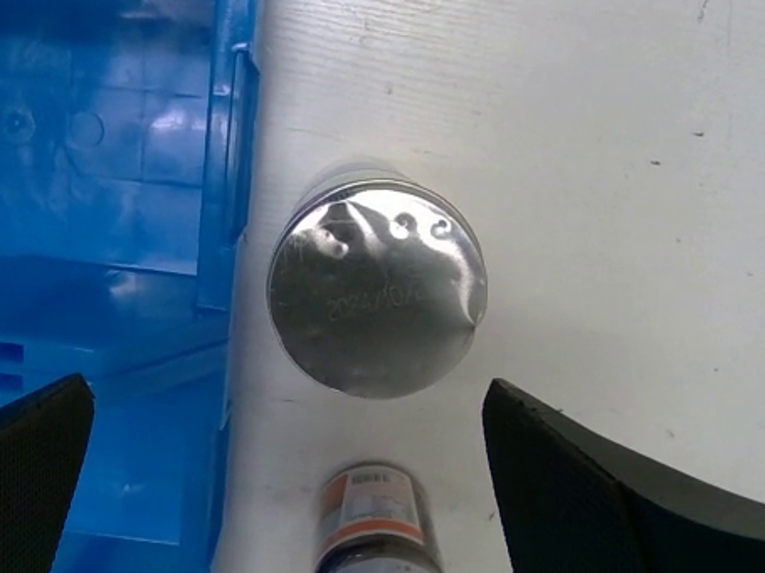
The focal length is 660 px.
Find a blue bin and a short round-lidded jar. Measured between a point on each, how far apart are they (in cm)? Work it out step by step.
Blue bin: pixel (15, 108), depth ≈ 30.1 cm
Short round-lidded jar: pixel (377, 283), depth ≈ 16.7 cm
Difference across the image ≈ 17.7 cm
Depth difference = 30.1 - 16.7 = 13.4 cm
Straight-line distance = sqrt(difference across the image^2 + depth difference^2) = sqrt(17.7^2 + 13.4^2) = 22.2 cm
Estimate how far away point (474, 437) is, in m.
0.341
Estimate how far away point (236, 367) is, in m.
0.335
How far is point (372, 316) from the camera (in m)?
0.170
